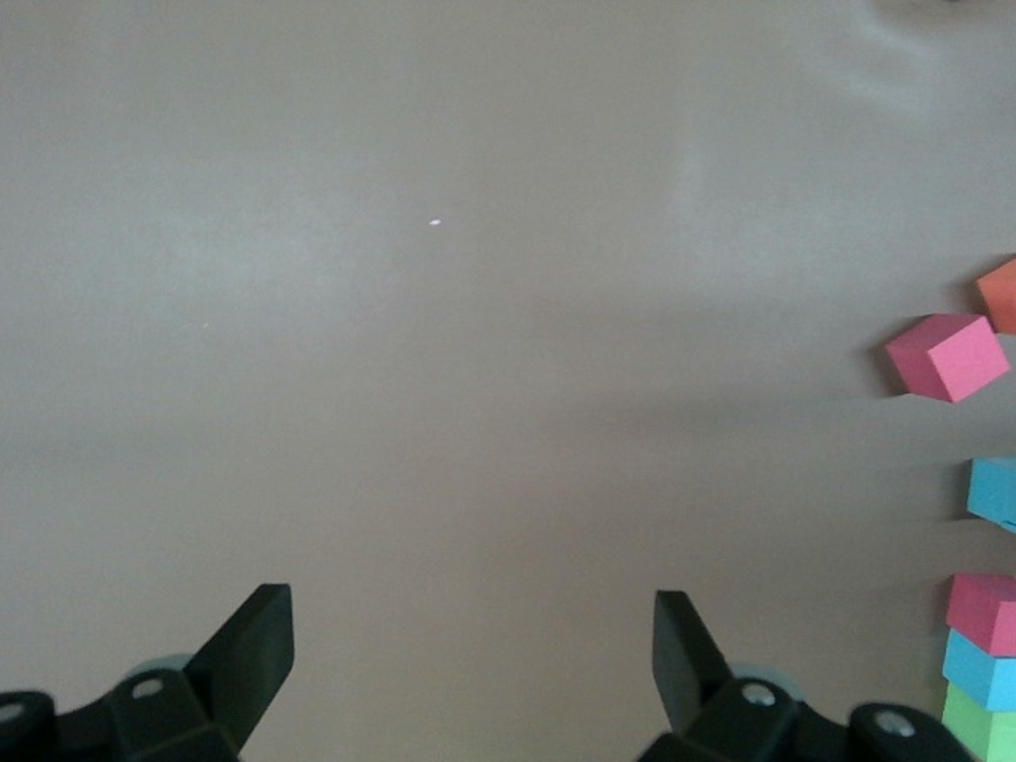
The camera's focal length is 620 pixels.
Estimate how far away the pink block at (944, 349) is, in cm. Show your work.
Actual size ≈ 8.2 cm
Edges: (927, 319), (970, 394)
Size in the image = √((970 - 927)² + (394 - 319)²) = 86 px
Depth = focal length · actual size / size in the image = 620 · 8.2 / 86 = 59.1 cm
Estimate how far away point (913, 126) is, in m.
0.58
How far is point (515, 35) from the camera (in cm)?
54.6
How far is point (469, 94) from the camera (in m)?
0.55
